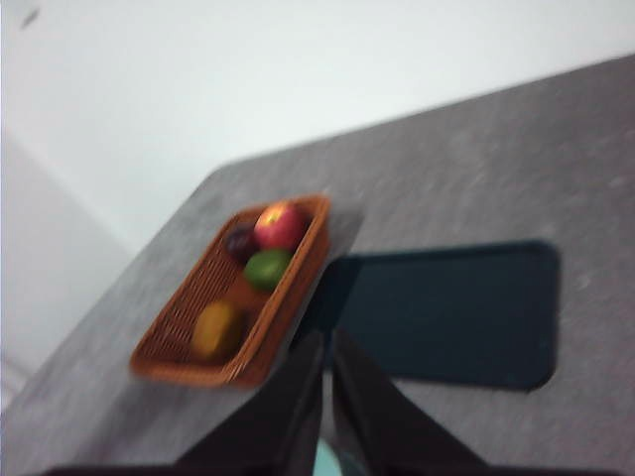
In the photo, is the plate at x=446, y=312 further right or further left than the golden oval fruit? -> right
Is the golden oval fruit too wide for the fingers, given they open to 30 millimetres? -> Yes.
